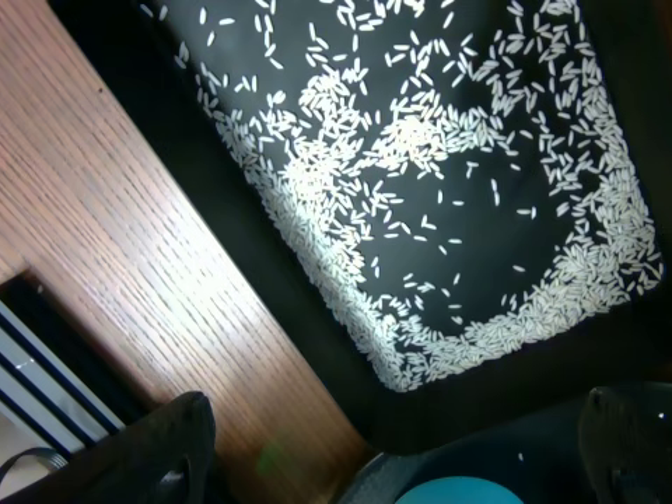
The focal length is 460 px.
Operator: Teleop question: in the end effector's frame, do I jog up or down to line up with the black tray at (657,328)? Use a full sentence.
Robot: In the gripper's frame, pointing straight at the black tray at (657,328) requires the gripper to move down.
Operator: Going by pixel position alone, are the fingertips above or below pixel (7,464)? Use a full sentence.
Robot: In the shot, the fingertips are above pixel (7,464).
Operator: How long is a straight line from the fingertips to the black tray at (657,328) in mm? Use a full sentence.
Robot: The black tray at (657,328) sits 185 millimetres from the gripper's fingertips.
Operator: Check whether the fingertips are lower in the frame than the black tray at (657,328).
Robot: Yes.
